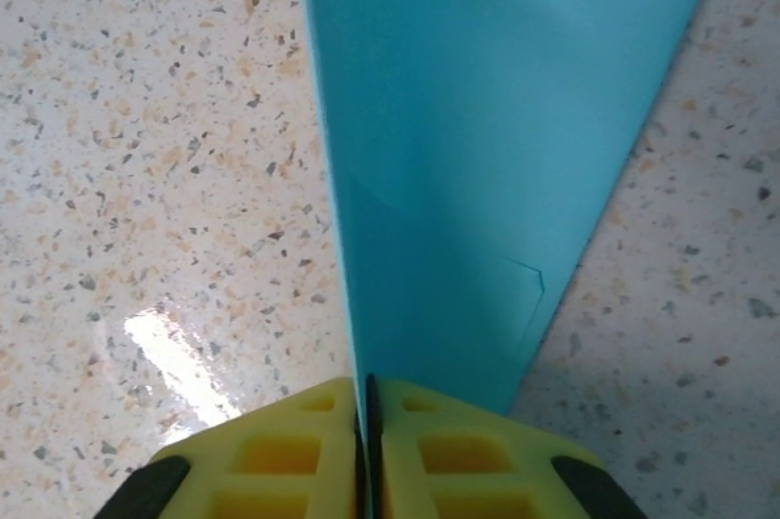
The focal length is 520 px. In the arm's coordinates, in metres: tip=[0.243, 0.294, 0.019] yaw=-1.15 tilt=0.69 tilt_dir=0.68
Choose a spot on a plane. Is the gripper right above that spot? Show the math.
Plane: pixel (503, 128)
Where the gripper would land: (379, 395)
Gap right in the picture ~ 0.027 m
Gap up in the picture ~ 0.054 m
Picture right, in the arm's axes = (cos(yaw), sin(yaw)) = (cos(-1.15), sin(-1.15)) = (0.408, -0.913)
Picture up, in the arm's axes = (-sin(yaw), cos(yaw)) = (0.913, 0.408)
Move = gap right * picture right + gap up * picture up = 0.027 * (0.408, -0.913) + 0.054 * (0.913, 0.408) = (0.060, -0.003) m
Goal = tip + move = (0.243, 0.294) + (0.060, -0.003) = (0.303, 0.291) m
Length of the move = sqrt(0.060**2 + (-0.003)**2) = 0.060 m
Lined up (within 0.02 m)? 0.060 >= 0.02, so no
